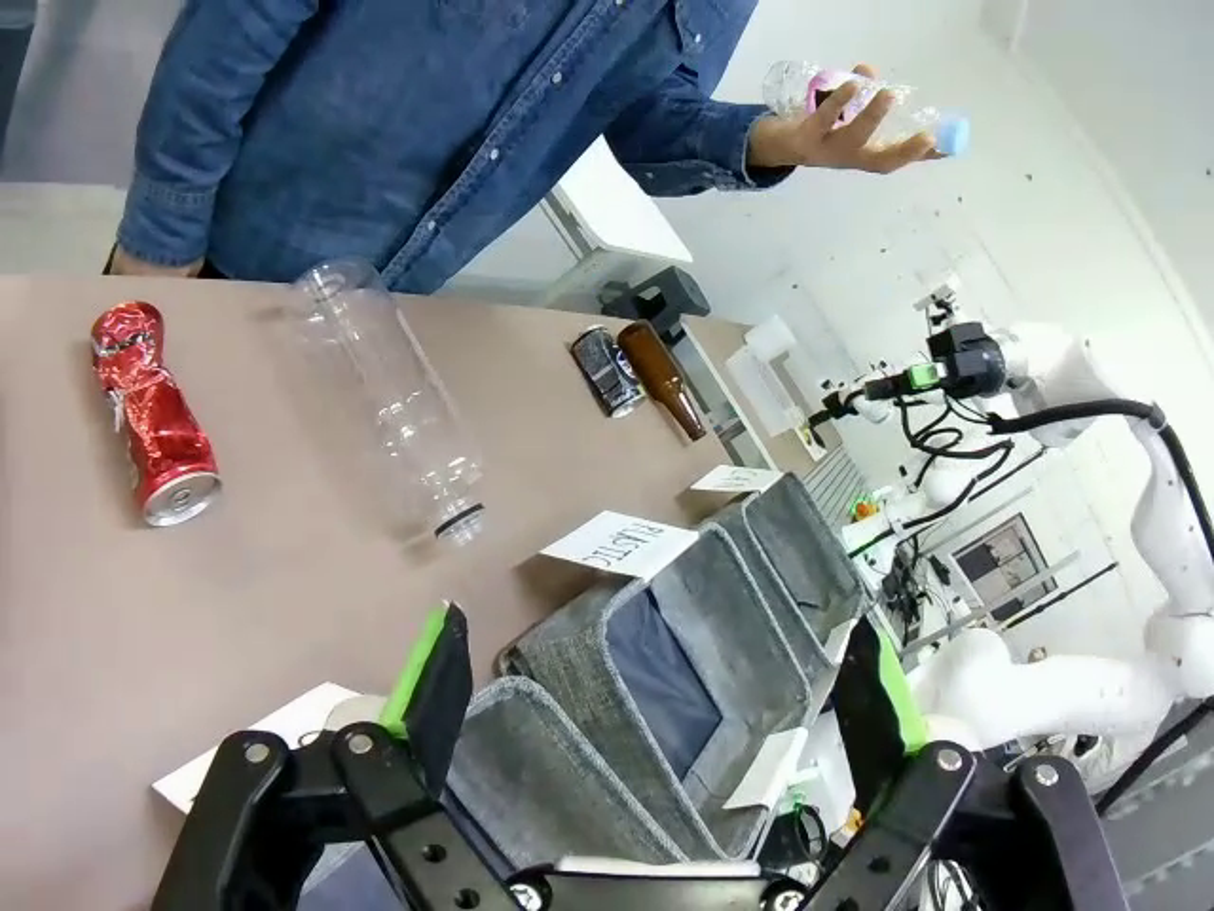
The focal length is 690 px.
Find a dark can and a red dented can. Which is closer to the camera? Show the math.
Dark can: at (607, 371), depth ≈ 84.4 cm
Red dented can: at (158, 437), depth ≈ 32.4 cm
Compare the depths: 32.4 < 84.4
Closer: red dented can
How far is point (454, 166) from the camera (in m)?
0.57
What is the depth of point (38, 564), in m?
0.27
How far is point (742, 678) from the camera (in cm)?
68.7
